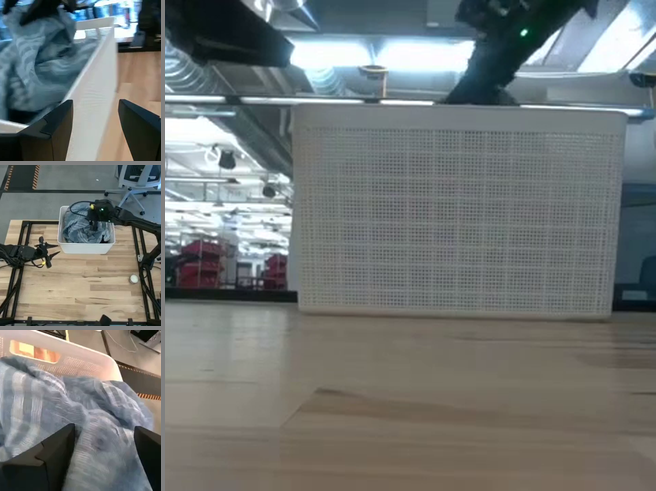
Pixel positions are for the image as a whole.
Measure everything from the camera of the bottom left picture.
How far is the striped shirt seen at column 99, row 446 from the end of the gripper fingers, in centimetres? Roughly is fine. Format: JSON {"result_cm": 1}
